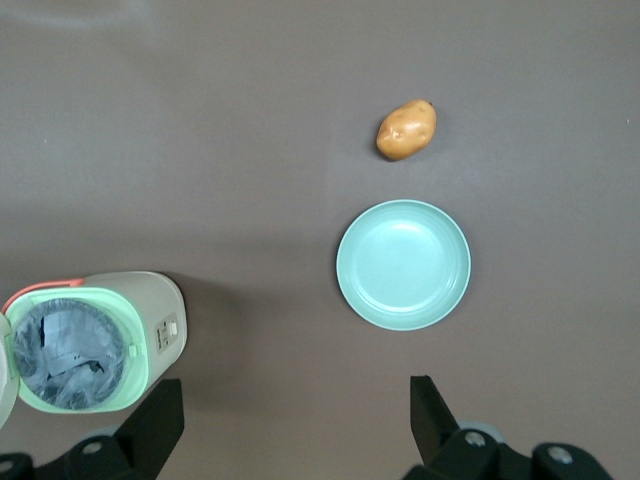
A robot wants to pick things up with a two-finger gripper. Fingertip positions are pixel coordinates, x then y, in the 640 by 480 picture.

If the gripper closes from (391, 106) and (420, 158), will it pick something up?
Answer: Yes

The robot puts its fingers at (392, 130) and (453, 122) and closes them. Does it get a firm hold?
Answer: No

